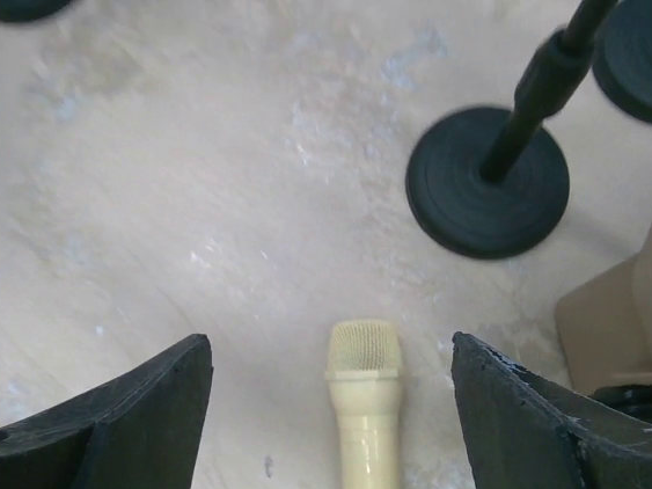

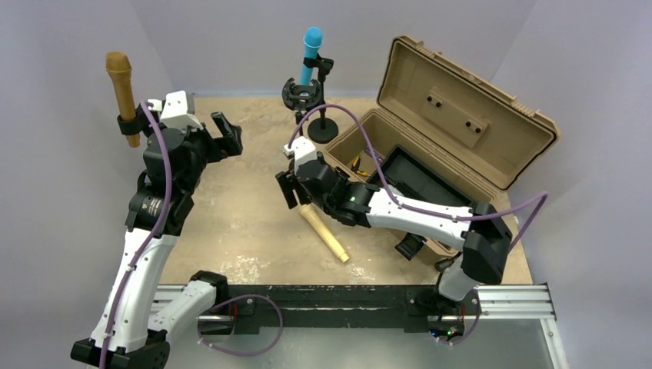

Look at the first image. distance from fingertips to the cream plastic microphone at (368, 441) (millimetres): 153
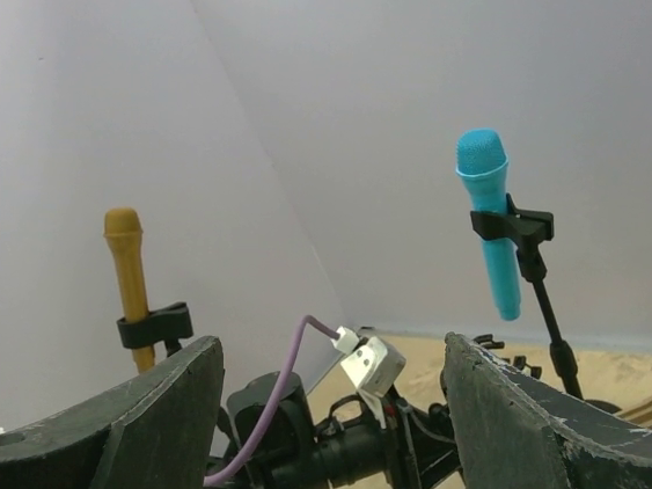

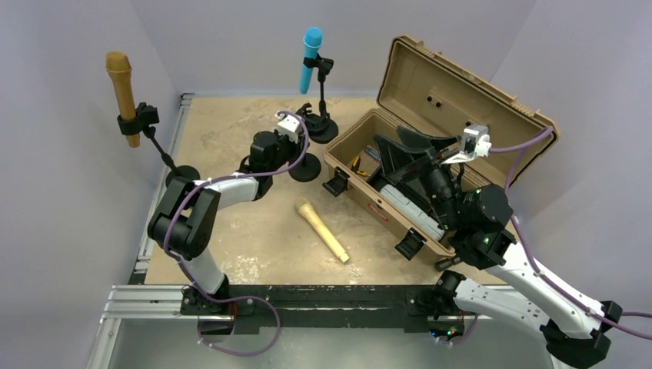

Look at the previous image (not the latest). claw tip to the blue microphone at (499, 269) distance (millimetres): 448
